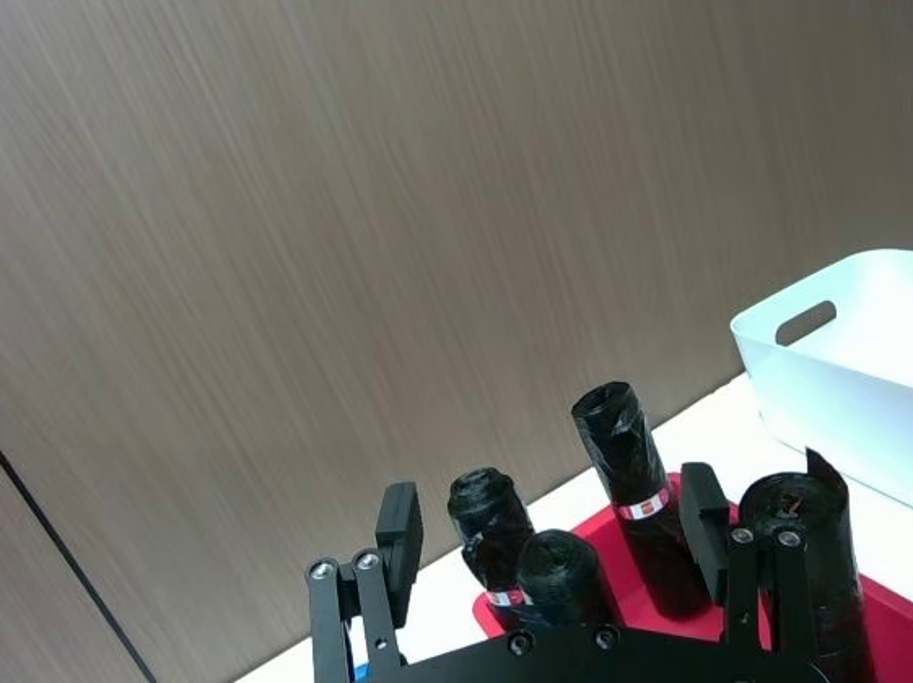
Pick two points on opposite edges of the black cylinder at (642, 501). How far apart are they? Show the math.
Actual size ≈ 16.2 cm
Edges: (597, 387), (688, 615)
Apparent size = √((688 − 597)² + (615 − 387)²) = 245 px
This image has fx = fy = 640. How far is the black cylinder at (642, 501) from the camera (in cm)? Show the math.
Distance = focal length × actual size / apparent size = 640 × 16.2 / 245 = 42.3 cm
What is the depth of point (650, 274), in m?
0.638
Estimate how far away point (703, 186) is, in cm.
65.3
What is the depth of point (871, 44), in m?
0.728
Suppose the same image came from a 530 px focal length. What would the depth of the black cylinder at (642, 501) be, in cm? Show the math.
Distance = focal length × actual size / apparent size = 530 × 16.2 / 245 = 35.0 cm
